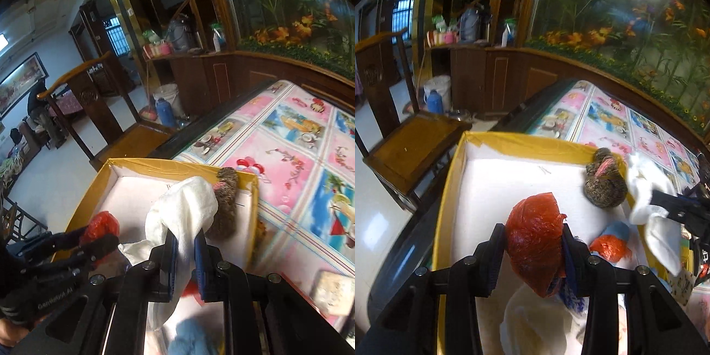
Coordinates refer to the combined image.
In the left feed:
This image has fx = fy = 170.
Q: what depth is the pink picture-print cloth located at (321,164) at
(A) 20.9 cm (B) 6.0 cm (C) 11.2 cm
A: A
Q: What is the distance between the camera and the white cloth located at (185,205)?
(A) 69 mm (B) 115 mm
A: B
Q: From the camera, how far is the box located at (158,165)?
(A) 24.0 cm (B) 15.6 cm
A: A
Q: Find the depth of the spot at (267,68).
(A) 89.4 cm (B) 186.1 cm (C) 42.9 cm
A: A
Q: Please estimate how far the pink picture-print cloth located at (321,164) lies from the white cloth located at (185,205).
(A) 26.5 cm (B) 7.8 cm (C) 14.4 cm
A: A
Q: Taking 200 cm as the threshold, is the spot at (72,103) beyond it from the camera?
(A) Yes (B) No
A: A
